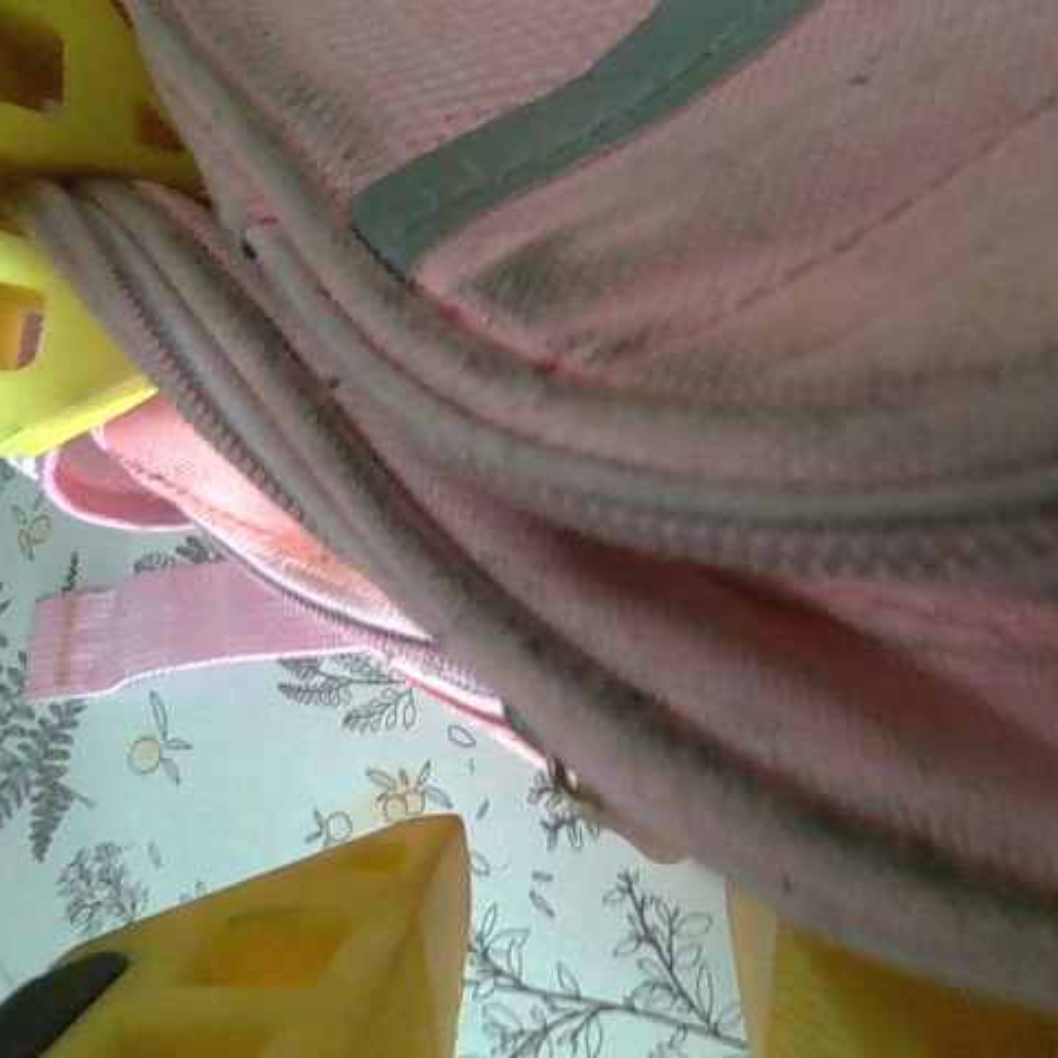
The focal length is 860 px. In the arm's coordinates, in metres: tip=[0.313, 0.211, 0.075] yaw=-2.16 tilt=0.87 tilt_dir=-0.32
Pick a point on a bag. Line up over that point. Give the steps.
Bag: pixel (505, 318)
Going straight down, the gripper lands at: (702, 864)
Error right in the image ≈ 0.007 m (as if seen from straight overhead; perspective puts the point's pixel left of the landing spot)
Error up in the image ≈ 0.037 m
Image right, in the arm's axes = (cos(yaw), sin(yaw)) = (cos(-2.16), sin(-2.16)) = (-0.556, -0.831)
Image up, in the arm's axes = (-sin(yaw), cos(yaw)) = (0.831, -0.556)
Move = error right * image right + error up * image up = 0.007 * (-0.556, -0.831) + 0.037 * (0.831, -0.556) = (0.027, -0.026) m
Goal = tip + move = (0.313, 0.211) + (0.027, -0.026) = (0.340, 0.185) m
Distance to move = sqrt(0.027^2 + (-0.026)^2) = 0.037 m
Lined up to begin with (within 0.02 m)? 0.037 >= 0.02, so no
